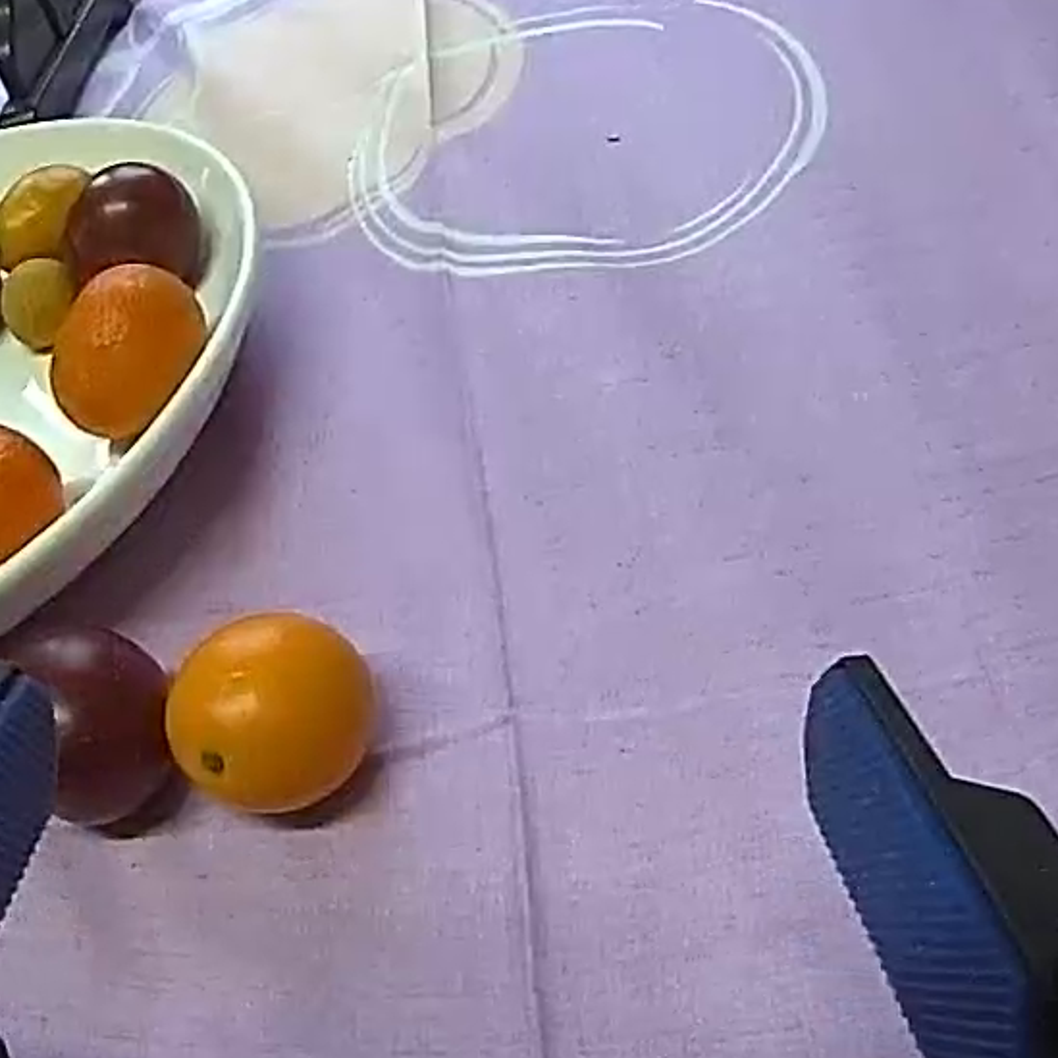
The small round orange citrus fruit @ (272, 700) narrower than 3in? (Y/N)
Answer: Y
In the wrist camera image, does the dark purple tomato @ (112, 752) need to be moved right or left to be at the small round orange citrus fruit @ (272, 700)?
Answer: right
